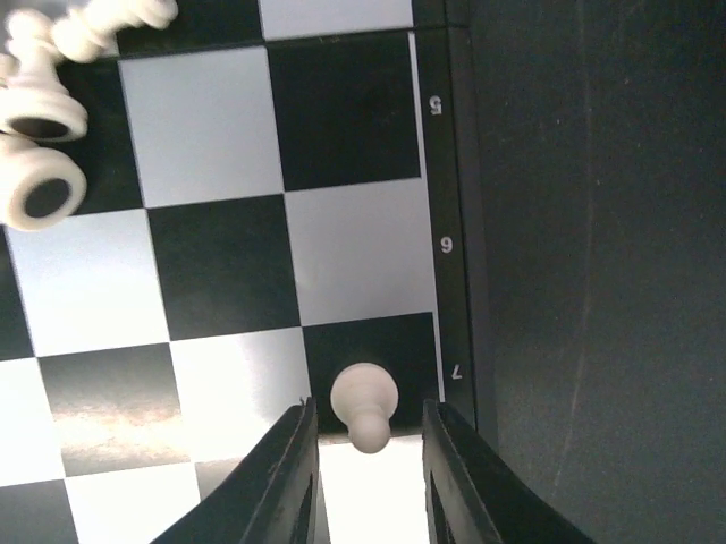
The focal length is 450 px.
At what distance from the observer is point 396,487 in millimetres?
114

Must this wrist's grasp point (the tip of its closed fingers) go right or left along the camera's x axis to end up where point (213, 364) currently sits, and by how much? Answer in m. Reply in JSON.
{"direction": "left", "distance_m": 0.037}

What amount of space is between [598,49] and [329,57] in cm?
7.2

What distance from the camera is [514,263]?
0.401ft

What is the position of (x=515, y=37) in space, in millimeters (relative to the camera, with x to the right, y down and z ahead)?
(40, -61, 113)

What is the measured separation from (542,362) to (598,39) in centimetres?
8.8

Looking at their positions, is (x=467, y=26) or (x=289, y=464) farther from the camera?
(x=467, y=26)

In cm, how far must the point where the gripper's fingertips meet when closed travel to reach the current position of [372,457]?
2.1

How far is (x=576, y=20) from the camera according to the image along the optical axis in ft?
0.372

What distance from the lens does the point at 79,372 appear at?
0.344ft

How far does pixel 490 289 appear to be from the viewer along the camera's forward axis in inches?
4.84

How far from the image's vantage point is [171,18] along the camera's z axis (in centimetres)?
9.4

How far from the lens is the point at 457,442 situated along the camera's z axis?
7.1 cm

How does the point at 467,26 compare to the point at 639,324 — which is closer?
the point at 467,26

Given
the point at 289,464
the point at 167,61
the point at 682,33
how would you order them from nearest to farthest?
the point at 289,464 < the point at 167,61 < the point at 682,33

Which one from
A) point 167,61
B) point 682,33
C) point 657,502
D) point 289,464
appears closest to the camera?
point 289,464

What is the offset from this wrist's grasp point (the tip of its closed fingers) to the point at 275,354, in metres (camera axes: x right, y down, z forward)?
(-0.023, -0.014, 0.011)

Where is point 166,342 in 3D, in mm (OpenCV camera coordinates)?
(-46, 16, 105)

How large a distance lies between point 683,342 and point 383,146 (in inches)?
4.17

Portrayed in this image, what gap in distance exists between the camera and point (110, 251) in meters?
0.101

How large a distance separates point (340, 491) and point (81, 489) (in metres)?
0.065

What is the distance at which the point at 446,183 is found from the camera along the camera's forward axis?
0.102 m

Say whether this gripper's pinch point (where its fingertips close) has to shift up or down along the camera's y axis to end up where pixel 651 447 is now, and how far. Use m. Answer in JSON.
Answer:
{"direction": "down", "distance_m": 0.020}

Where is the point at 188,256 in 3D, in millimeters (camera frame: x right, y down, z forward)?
(-39, -4, 102)

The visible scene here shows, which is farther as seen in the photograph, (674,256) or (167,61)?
(674,256)

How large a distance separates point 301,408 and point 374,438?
0.057 feet
